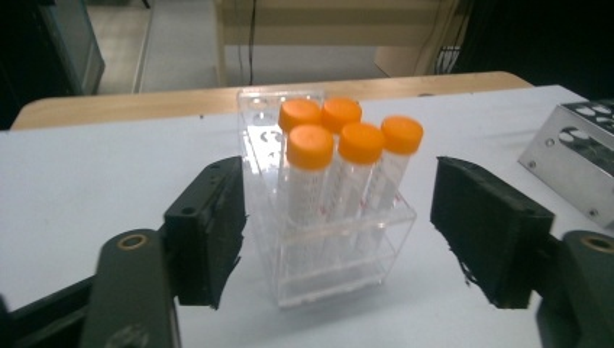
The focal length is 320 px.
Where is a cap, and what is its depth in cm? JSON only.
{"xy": [361, 141], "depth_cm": 14.1}
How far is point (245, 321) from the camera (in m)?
0.195
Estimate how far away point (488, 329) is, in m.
0.206
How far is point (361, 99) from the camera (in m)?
0.470
